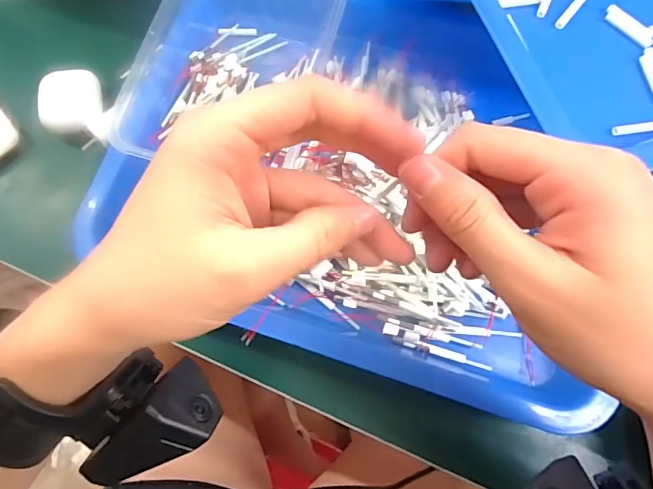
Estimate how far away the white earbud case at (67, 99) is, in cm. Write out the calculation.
Edges: (36, 103), (104, 104)
True size: about 5.0 cm
Apparent size = sqrt((104 - 36)^2 + (104 - 103)^2) = 68 px
Focal length: about 470 px
Distance from the camera = focal length * true size / apparent size = 470 * 5.0 / 68 = 34.6 cm
